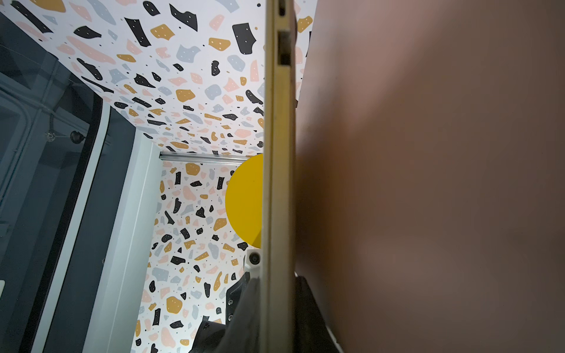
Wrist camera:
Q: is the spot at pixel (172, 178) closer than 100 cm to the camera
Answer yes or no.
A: Yes
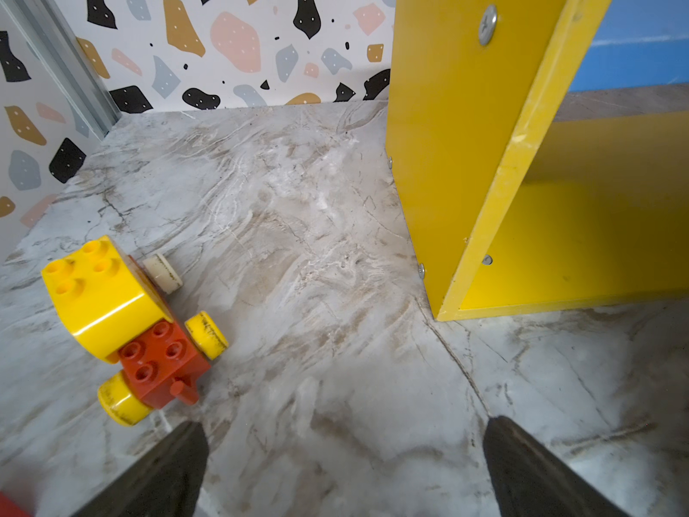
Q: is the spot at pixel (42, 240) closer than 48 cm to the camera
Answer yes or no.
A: Yes
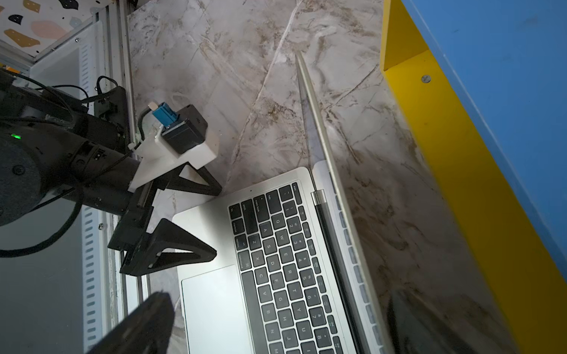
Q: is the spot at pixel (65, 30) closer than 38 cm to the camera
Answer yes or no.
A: No
